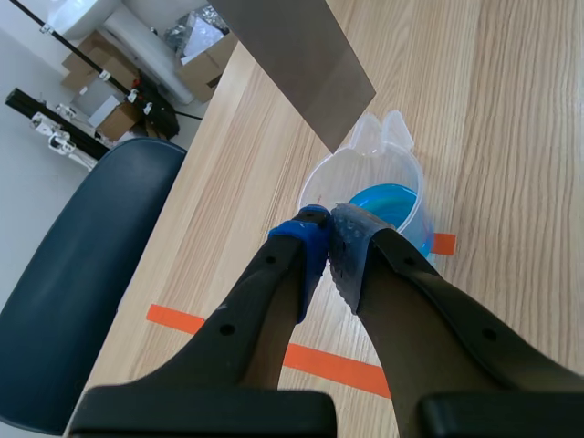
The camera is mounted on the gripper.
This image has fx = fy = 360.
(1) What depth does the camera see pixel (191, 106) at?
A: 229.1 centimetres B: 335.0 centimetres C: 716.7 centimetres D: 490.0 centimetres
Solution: A
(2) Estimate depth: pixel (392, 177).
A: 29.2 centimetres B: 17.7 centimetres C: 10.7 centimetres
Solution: A
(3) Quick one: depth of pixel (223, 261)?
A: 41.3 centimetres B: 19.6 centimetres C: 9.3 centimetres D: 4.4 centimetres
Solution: A
